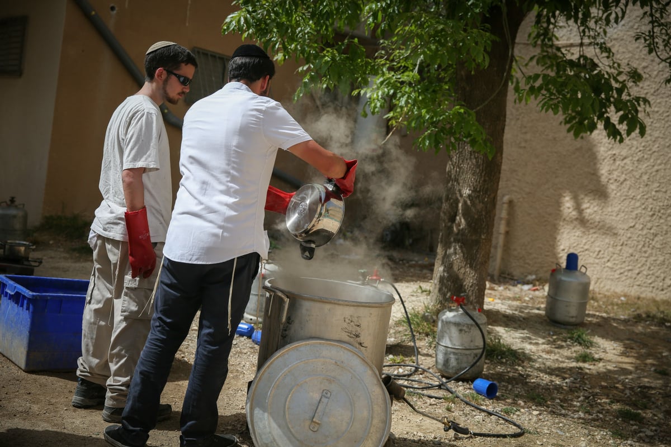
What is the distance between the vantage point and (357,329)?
9.18ft

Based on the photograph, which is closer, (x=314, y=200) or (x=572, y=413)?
(x=314, y=200)

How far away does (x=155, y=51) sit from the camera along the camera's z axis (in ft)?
9.90

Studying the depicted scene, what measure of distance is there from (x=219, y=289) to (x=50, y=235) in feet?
19.7

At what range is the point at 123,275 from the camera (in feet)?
9.94

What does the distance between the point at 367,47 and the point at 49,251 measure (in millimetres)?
6305

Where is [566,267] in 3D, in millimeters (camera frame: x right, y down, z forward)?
(2724, 524, 6719)

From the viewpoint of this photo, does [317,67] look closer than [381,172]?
Yes

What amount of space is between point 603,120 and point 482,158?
3.86 feet

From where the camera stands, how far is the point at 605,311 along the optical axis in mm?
7414

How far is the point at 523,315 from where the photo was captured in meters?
6.76

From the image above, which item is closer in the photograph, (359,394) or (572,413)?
(359,394)

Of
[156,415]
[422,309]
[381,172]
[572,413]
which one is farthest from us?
[381,172]

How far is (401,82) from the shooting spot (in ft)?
17.7

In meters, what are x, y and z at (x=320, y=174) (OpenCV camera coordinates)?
(-0.26, -0.85, 9.88)

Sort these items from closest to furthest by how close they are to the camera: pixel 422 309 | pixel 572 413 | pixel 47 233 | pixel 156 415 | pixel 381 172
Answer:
pixel 156 415 < pixel 572 413 < pixel 422 309 < pixel 47 233 < pixel 381 172

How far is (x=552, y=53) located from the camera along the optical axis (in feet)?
20.0

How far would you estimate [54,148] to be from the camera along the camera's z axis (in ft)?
25.1

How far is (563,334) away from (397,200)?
16.9 ft

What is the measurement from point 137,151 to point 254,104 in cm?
74

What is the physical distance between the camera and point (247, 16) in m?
4.70

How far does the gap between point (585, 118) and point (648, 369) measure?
241cm

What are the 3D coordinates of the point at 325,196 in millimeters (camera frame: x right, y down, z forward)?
(-47, -128, 2748)
